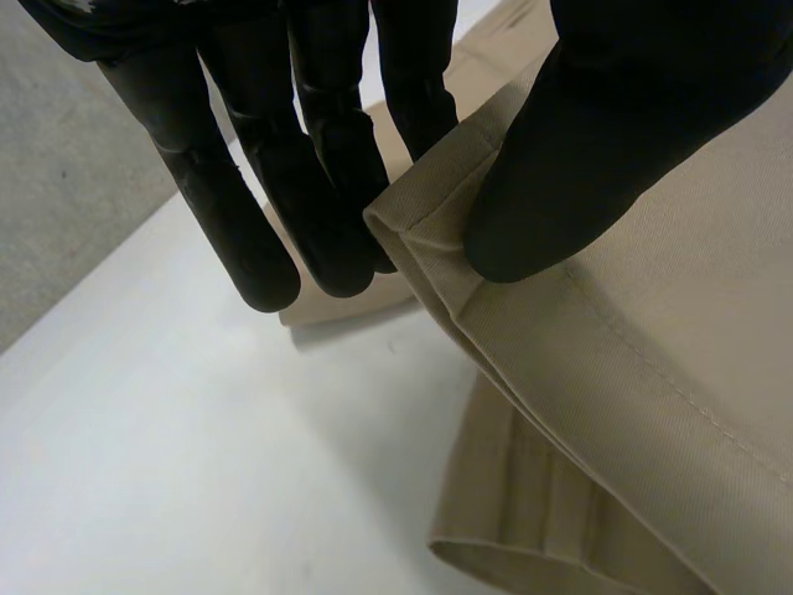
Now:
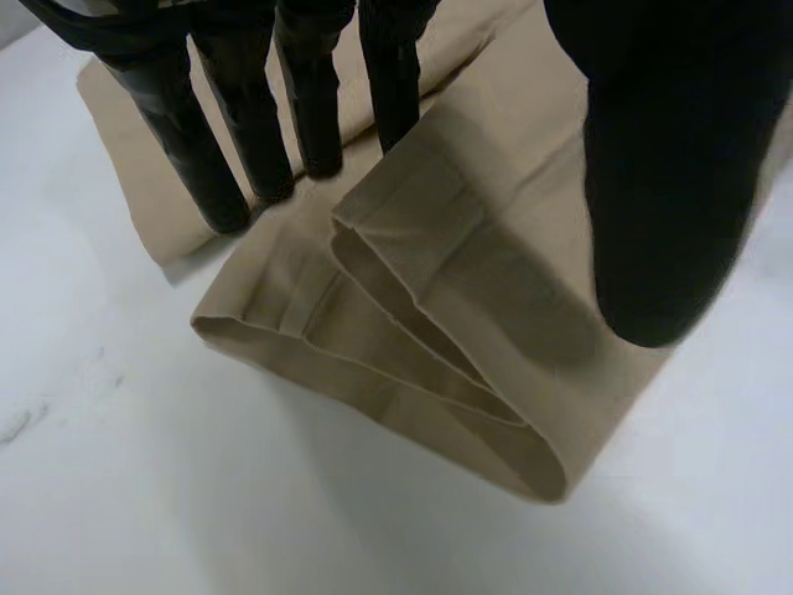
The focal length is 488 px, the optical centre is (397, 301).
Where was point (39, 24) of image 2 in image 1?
[170, 196]
